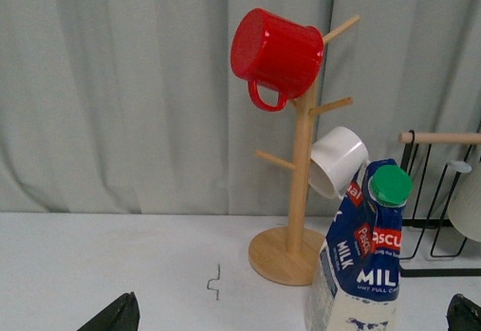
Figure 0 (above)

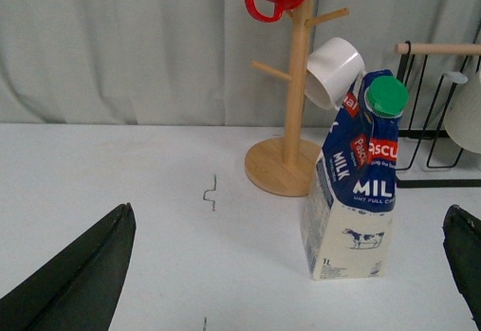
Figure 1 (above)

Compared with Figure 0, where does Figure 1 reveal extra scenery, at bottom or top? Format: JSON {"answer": "bottom"}
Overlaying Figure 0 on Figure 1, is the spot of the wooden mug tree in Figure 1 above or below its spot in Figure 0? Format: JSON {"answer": "above"}
